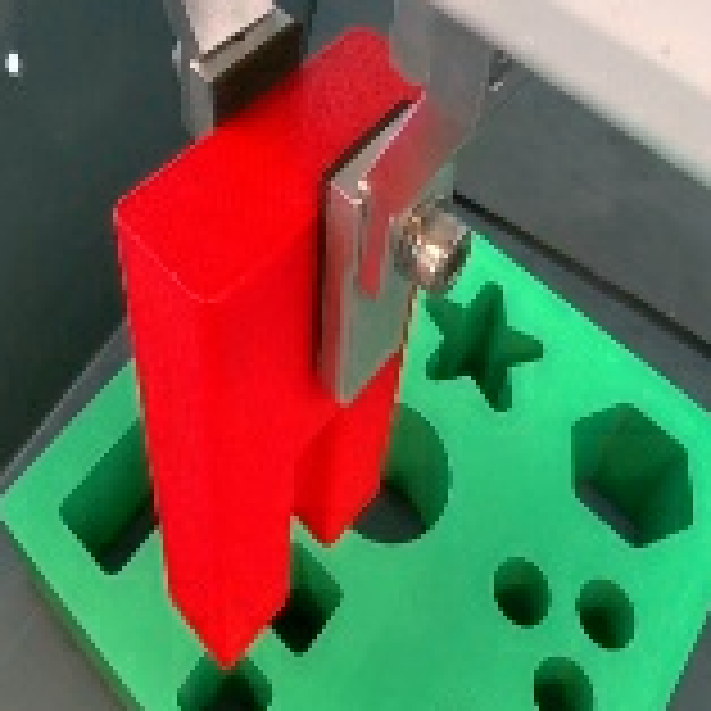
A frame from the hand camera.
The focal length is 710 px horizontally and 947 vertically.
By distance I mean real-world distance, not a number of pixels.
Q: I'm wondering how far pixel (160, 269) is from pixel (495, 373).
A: ~26.1 cm
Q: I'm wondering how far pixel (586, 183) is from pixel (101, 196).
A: ~26.4 cm
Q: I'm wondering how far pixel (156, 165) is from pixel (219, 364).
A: ~28.2 cm
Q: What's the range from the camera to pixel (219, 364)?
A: Depth: 12.1 cm.
